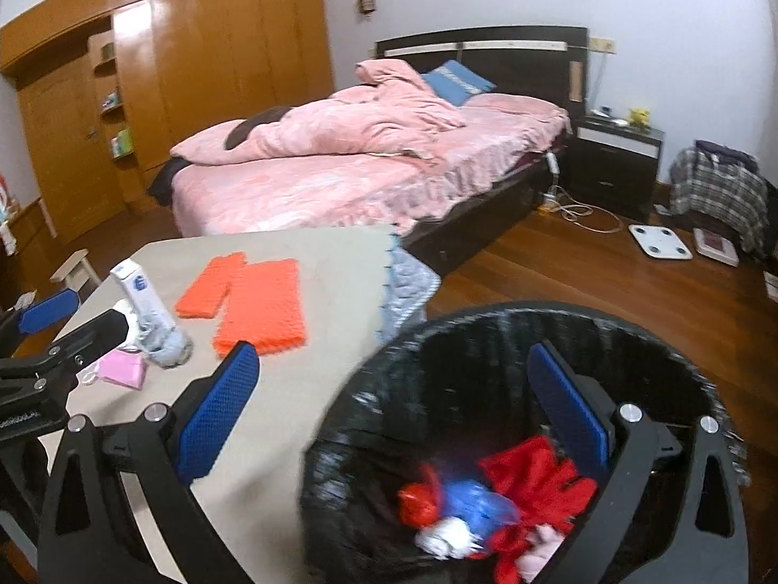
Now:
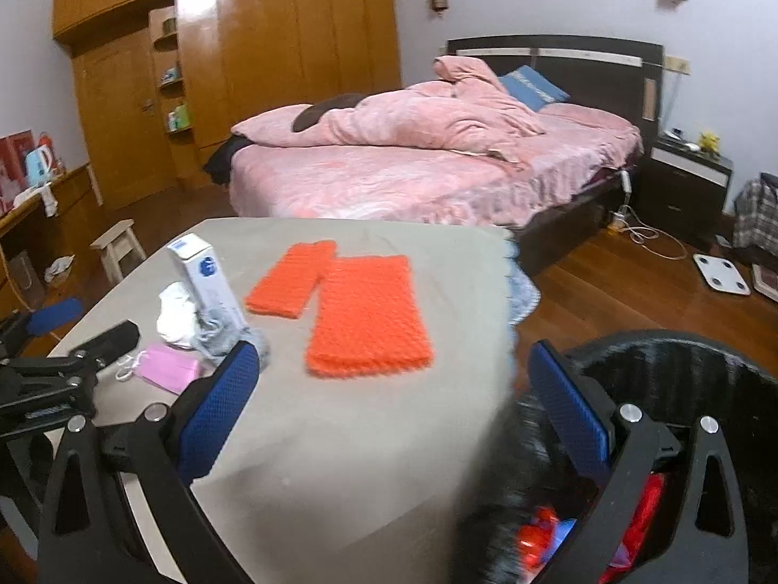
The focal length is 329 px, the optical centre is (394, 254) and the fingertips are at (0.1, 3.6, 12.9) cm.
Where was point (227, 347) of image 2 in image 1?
[160, 343]
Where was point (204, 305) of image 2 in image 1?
[140, 313]
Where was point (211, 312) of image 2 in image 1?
[145, 317]
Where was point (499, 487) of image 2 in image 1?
[328, 427]
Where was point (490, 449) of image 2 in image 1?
[332, 401]
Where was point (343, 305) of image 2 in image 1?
[245, 303]
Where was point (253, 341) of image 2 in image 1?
[178, 337]
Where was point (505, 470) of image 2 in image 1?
[336, 415]
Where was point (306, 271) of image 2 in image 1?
[220, 280]
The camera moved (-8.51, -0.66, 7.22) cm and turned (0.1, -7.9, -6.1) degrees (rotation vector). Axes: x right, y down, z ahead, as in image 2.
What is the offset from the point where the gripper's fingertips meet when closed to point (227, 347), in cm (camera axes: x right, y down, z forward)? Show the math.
Same point in image 1: (160, 343)
Lens distortion: too large to triangulate
Depth ≈ 24.6 cm
Right of the camera ≈ -14.2 cm
Down from the camera ≈ 8.0 cm
From the fingertips = (right, down, depth) - fingertips = (-14.2, 8.0, 24.6) - (0.1, 3.6, 12.9) = (-14.3, 4.4, 11.7) cm
If I closed now, would that point be between the fingertips? no
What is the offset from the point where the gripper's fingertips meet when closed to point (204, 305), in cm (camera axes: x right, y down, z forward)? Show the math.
Same point in image 1: (140, 313)
Lens distortion: too large to triangulate
Depth ≈ 26.2 cm
Right of the camera ≈ -17.4 cm
Down from the camera ≈ 4.7 cm
From the fingertips = (right, down, depth) - fingertips = (-17.4, 4.7, 26.2) - (0.1, 3.6, 12.9) = (-17.5, 1.1, 13.3) cm
If I closed now, would that point be between the fingertips? no
